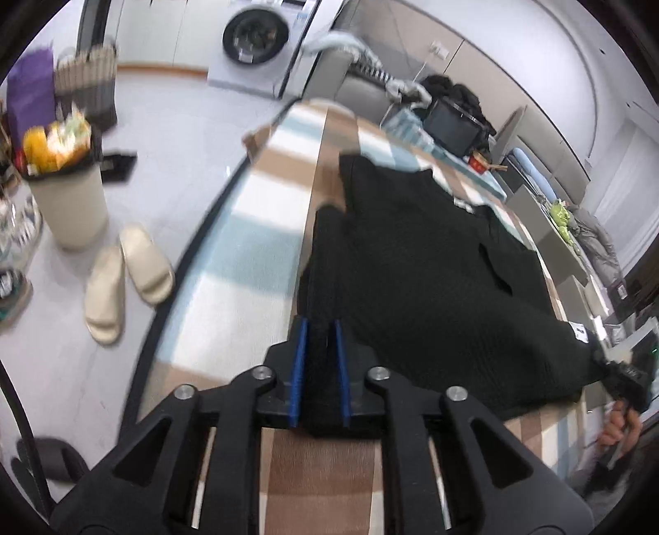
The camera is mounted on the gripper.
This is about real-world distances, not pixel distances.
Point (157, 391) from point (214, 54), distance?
around 258.1 centimetres
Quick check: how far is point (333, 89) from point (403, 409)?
around 209.0 centimetres
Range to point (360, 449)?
around 12.6 centimetres
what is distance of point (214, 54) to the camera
around 158.8 centimetres
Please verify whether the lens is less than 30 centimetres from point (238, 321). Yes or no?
yes
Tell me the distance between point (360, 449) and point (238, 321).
around 12.1 centimetres
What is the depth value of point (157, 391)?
around 11.5 centimetres
